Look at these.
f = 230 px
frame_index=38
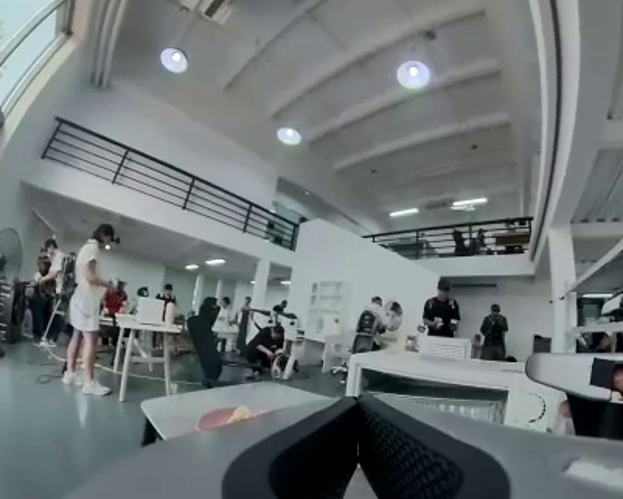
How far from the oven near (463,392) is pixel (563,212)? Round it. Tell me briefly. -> approx 2.9 m
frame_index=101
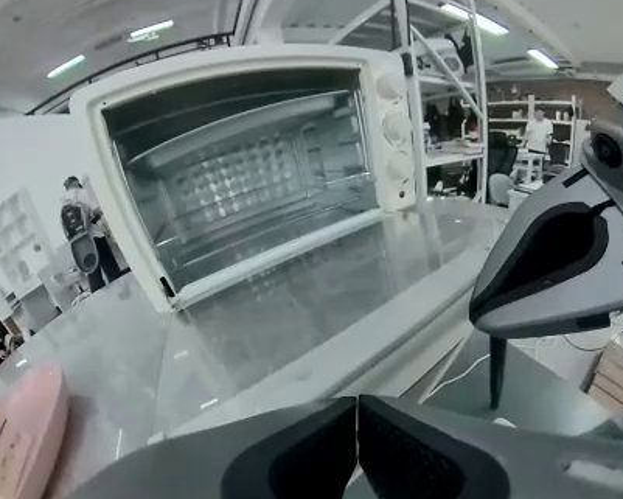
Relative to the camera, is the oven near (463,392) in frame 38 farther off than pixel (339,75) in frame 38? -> No
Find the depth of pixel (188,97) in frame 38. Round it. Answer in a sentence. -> It's 4.9 m away.
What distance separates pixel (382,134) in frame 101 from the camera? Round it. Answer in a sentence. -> I'd estimate 0.3 m.
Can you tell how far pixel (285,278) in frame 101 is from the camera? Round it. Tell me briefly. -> Approximately 0.3 m.
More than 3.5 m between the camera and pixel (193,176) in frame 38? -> Yes
